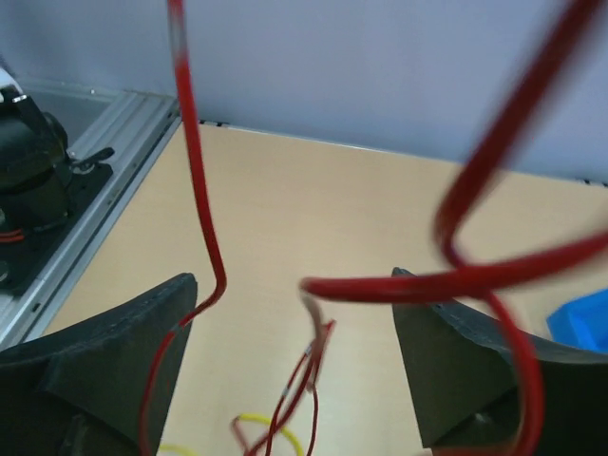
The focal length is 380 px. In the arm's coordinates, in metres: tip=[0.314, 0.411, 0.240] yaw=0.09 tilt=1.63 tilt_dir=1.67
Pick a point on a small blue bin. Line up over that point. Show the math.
Small blue bin: pixel (579, 323)
Going straight down, the gripper lands at: (268, 432)
Gap right in the image ≈ 0.269 m
Gap up in the image ≈ 0.079 m
Image right, in the arm's axes = (cos(yaw), sin(yaw)) = (cos(0.09), sin(0.09)) = (0.996, 0.090)
Image up, in the arm's axes = (-sin(yaw), cos(yaw)) = (-0.090, 0.996)
Move = gap right × image right + gap up × image up = 0.269 × (0.996, 0.090) + 0.079 × (-0.090, 0.996) = (0.261, 0.103) m
Goal = tip + move = (0.314, 0.411) + (0.261, 0.103) = (0.575, 0.514) m
Distance to move = √(0.261² + 0.103²) = 0.281 m
Lined up before the move (within 0.02 m)? 0.281 ≥ 0.02, so no
